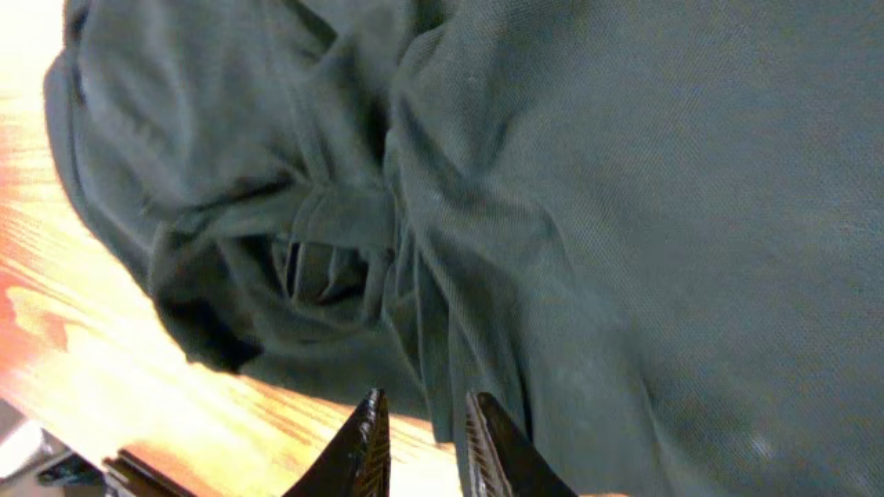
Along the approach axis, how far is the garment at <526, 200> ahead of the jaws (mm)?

76mm

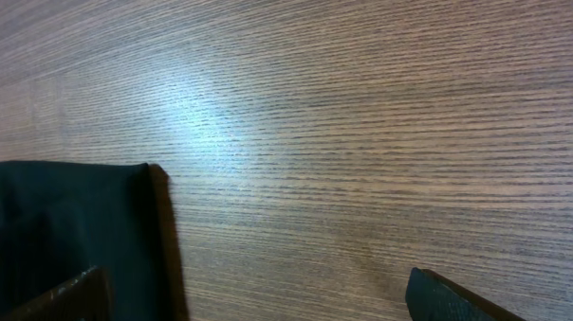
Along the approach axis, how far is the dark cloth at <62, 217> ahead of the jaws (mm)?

124mm

